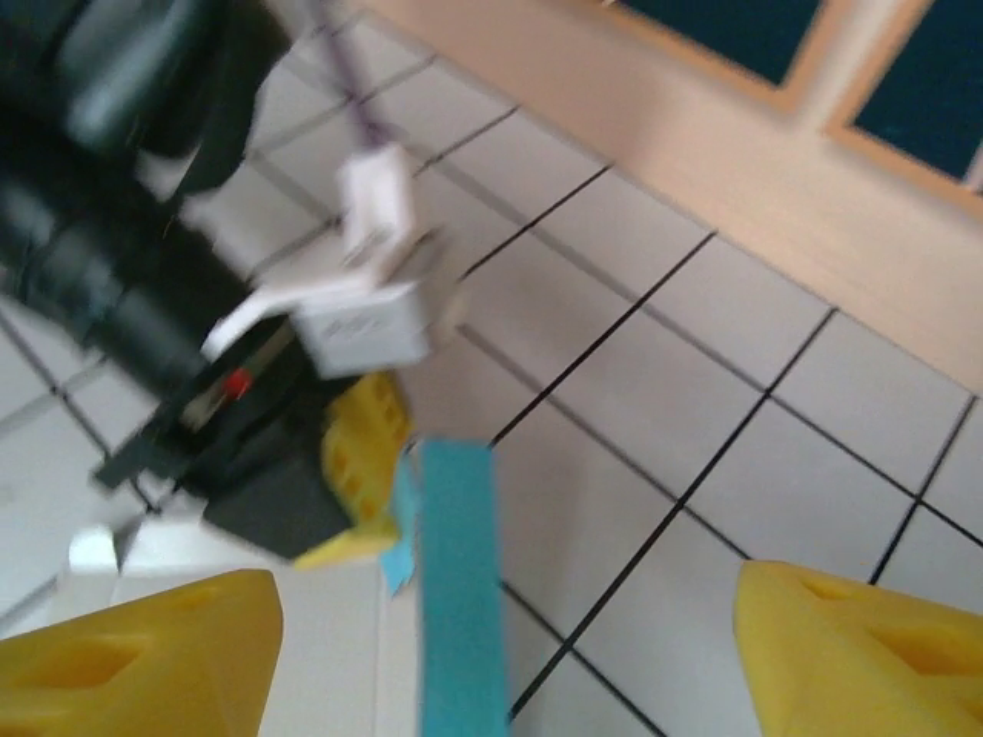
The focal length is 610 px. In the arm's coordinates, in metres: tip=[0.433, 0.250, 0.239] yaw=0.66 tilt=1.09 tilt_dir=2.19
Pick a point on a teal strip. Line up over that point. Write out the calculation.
Teal strip: pixel (456, 522)
Going straight down, the gripper lands at: (481, 693)
Offset right in the picture ~ -0.007 m
Offset up in the picture ~ 0.048 m
Picture right, in the arm's axes = (cos(yaw), sin(yaw)) = (cos(0.66), sin(0.66)) = (0.790, 0.613)
Picture up, in the arm's axes = (-sin(yaw), cos(yaw)) = (-0.613, 0.790)
Move = offset right * picture right + offset up * picture up = -0.007 * (0.790, 0.613) + 0.048 * (-0.613, 0.790) = (-0.035, 0.034) m
Target = tip + move = (0.433, 0.250) + (-0.035, 0.034) = (0.398, 0.284) m
Length of the move = sqrt((-0.035)**2 + 0.034**2) = 0.049 m
Lined up to begin with (within 0.02 m)? 0.049 >= 0.02, so no
